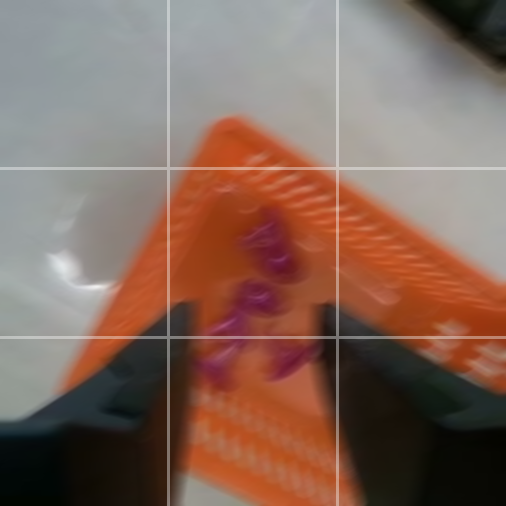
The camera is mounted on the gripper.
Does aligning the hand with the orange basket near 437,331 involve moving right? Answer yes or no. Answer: yes
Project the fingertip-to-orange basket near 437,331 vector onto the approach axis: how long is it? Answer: Roughly 9.2 centimeters.
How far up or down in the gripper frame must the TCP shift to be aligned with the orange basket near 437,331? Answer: The orange basket near 437,331 is 5.5 centimeters down.
